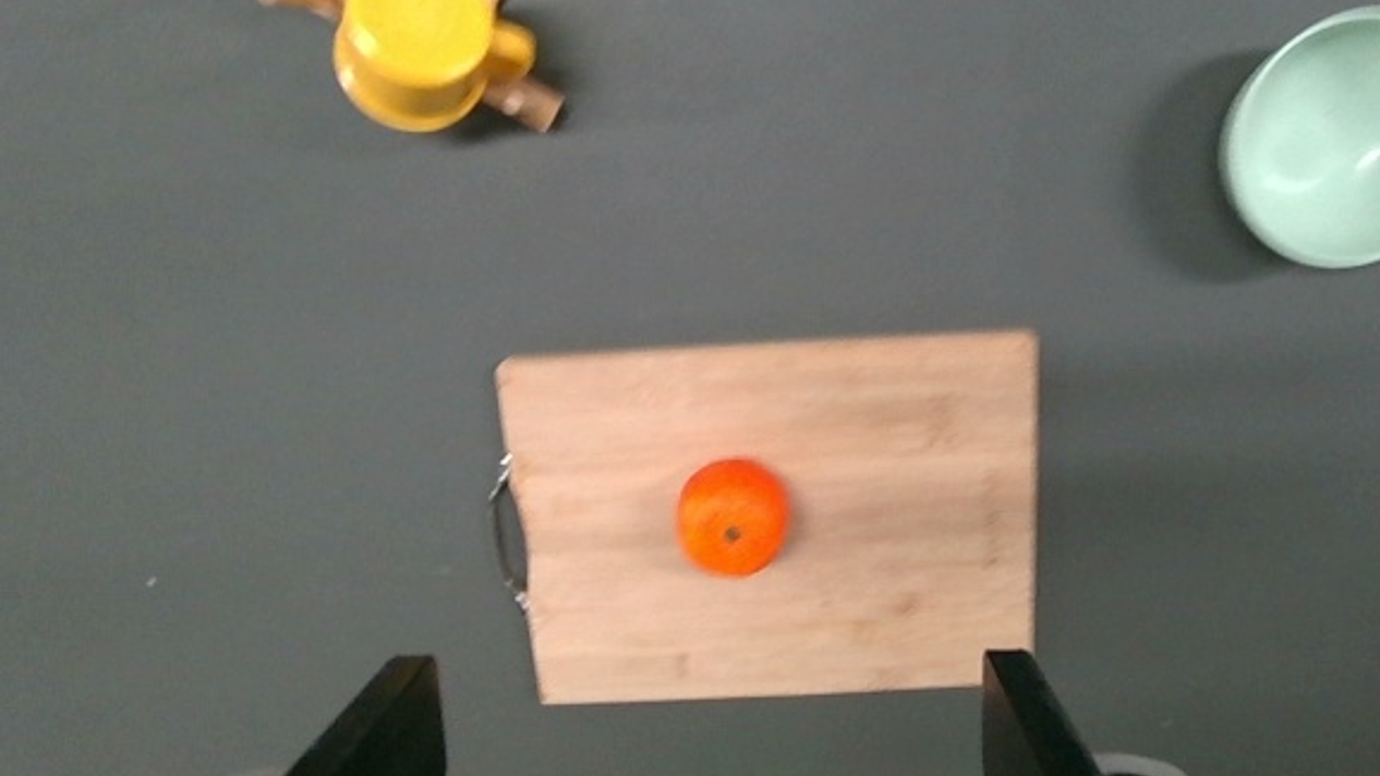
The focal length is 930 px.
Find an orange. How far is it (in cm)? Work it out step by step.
Pixel: (731, 506)
Edges: (733, 458), (733, 576)
Size in the image = 576 - 458 = 118 px
Actual size ≈ 6.9 cm
Depth = focal length · actual size / size in the image = 930 · 6.9 / 118 = 54.4 cm
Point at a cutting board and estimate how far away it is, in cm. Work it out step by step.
Pixel: (902, 437)
Edges: (523, 531), (1033, 506)
Size in the image = √((1033 - 523)² + (531 - 506)²) = 511 px
Actual size ≈ 32.6 cm
Depth = focal length · actual size / size in the image = 930 · 32.6 / 511 = 59.3 cm
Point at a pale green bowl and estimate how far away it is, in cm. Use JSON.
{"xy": [1354, 135], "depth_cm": 53.4}
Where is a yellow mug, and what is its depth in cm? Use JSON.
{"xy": [422, 41], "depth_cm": 43.6}
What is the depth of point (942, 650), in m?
0.61
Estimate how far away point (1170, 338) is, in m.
0.58
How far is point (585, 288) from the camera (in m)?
0.57
